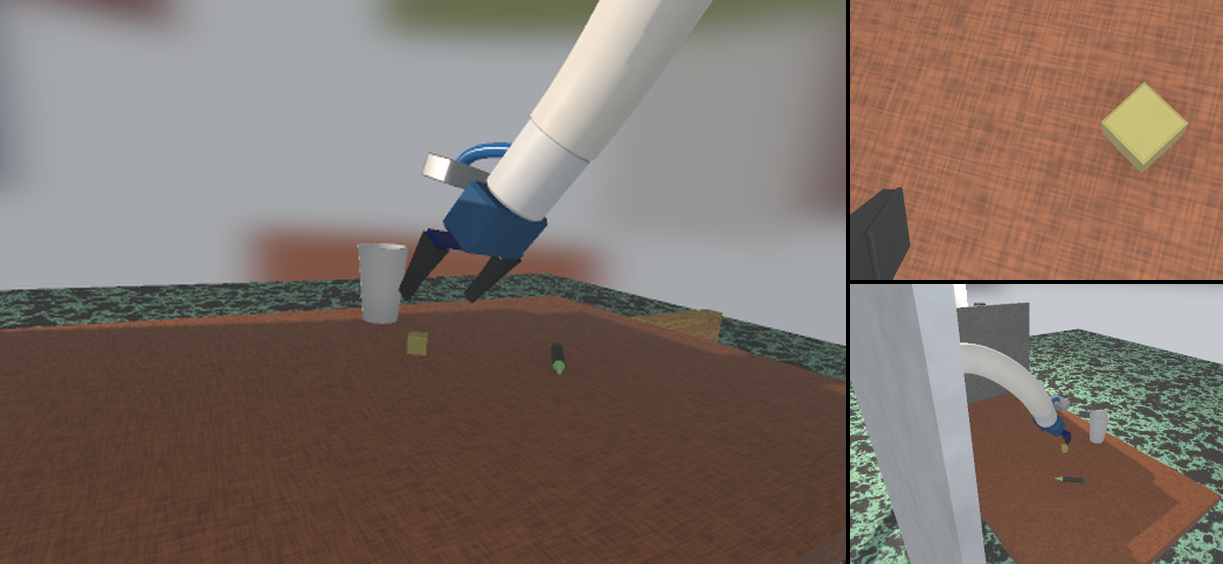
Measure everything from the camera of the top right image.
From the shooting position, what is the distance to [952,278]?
0.190m

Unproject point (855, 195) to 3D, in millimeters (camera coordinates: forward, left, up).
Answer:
(206, 77, -24)

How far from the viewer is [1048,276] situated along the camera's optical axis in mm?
183

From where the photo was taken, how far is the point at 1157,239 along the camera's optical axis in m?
0.179

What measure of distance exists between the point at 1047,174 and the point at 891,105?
0.077 metres

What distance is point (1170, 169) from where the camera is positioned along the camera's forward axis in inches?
7.23

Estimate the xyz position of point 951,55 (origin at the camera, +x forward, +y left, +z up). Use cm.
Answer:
(21.3, 3.8, 3.7)

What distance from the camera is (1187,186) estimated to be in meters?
0.181

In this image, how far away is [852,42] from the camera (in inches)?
8.80

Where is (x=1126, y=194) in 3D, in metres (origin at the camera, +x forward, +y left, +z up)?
(0.185, -0.035, -0.022)

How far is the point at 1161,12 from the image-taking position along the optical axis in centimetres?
19.9

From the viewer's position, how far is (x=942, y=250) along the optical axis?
0.193 metres

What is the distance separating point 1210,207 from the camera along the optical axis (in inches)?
7.00
